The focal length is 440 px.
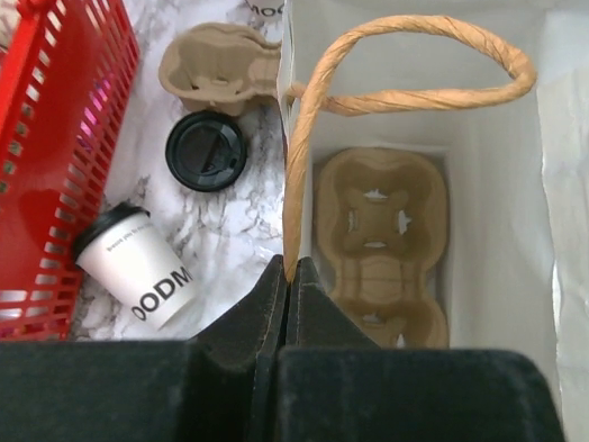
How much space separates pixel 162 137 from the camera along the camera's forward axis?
0.548 m

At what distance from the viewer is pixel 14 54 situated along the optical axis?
0.309 metres

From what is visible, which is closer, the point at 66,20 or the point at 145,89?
the point at 66,20

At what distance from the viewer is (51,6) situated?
1.083ft

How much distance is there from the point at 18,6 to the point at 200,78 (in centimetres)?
21.1

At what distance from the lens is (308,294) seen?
0.107 metres

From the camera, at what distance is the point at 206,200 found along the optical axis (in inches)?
20.81

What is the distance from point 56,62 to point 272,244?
0.910ft

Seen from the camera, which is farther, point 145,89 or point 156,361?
point 145,89

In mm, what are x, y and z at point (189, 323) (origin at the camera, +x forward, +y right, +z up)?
(497, -117, -114)

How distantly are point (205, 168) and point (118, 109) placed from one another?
123mm

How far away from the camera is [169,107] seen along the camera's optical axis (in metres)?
0.557

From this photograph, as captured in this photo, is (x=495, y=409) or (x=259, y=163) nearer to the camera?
(x=495, y=409)

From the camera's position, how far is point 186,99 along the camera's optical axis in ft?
1.479

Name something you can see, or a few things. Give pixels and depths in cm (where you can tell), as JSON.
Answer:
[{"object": "pulp cup carrier", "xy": [382, 245]}, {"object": "red basket", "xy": [39, 138], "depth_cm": 36.4}, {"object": "takeout coffee", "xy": [135, 270], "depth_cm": 43.6}, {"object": "loose black lid", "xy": [206, 150], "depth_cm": 51.9}, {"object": "paper bag", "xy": [489, 161]}]

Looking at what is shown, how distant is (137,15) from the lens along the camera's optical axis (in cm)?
58.9

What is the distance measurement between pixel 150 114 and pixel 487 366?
22.69 inches

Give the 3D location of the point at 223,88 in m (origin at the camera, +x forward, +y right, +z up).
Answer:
(0.494, -0.080, 0.149)
